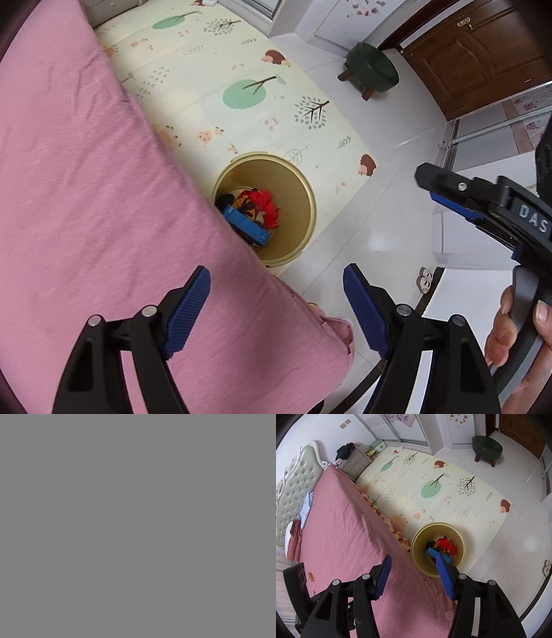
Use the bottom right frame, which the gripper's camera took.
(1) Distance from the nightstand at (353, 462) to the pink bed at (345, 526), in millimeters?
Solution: 1348
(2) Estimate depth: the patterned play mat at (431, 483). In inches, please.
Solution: 35.9
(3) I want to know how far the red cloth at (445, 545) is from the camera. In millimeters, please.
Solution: 708
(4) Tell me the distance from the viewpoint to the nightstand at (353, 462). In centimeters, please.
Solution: 115.9
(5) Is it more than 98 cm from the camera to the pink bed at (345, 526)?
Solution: No.
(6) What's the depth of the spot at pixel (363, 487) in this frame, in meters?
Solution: 1.250
